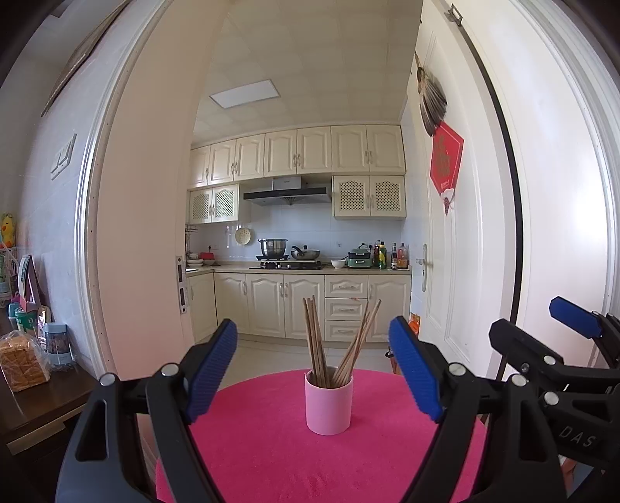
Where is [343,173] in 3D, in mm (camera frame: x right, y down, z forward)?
(333, -911, 2368)

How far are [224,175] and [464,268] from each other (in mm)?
2681

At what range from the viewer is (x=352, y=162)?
2.314 m

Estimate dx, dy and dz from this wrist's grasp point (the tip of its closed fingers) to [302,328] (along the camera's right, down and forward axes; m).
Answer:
(-0.097, 0.657, 2.237)

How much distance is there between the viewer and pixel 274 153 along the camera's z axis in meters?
2.460

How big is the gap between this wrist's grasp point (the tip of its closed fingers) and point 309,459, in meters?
0.311

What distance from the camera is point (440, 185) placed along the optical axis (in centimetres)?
88.1

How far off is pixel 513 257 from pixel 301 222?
2.523m

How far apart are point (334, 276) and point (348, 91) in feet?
5.693

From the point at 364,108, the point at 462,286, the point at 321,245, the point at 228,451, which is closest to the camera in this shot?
the point at 228,451

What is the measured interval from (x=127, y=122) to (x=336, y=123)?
2.435m

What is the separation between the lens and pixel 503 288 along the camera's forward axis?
42.3 centimetres

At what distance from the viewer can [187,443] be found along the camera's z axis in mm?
44

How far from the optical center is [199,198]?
9.178 ft

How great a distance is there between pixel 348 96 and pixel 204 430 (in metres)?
2.366

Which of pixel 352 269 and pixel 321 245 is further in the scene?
pixel 321 245

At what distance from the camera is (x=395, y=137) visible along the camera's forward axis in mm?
2202

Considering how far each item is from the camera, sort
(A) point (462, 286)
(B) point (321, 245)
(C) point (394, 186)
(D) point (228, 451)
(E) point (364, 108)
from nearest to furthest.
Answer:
(D) point (228, 451), (A) point (462, 286), (E) point (364, 108), (C) point (394, 186), (B) point (321, 245)

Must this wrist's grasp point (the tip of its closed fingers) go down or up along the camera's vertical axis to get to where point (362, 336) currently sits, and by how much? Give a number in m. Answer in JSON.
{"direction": "down", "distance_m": 0.097}

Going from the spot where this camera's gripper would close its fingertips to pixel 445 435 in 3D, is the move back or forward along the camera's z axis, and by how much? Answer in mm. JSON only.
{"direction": "back", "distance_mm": 85}

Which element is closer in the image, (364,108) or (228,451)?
(228,451)

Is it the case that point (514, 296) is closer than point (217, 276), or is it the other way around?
point (514, 296)

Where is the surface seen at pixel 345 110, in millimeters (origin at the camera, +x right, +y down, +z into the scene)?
(344, -1503, 2047)

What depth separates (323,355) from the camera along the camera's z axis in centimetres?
40.8

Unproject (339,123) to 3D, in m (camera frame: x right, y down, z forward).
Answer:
(0.306, -1.495, 2.296)

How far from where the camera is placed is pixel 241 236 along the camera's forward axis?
298.0 centimetres

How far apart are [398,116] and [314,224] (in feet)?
5.166
